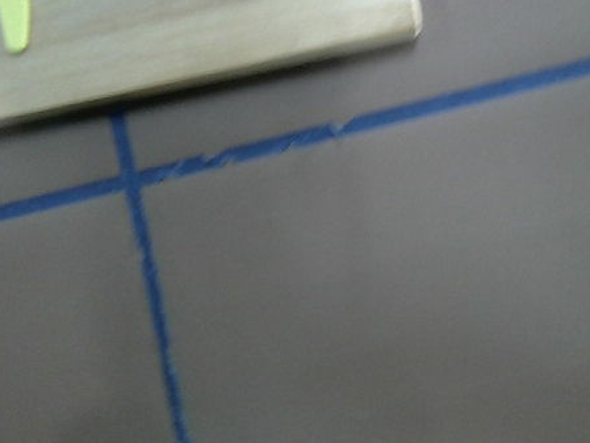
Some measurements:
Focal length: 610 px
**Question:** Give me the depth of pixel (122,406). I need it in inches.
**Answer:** Pixel (122,406) has a depth from the camera of 15.2 inches.

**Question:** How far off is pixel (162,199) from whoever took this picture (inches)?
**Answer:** The distance between the camera and pixel (162,199) comes out to 14.7 inches.

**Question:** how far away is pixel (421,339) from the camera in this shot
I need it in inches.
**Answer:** By my estimate, pixel (421,339) is 14.0 inches from the camera.

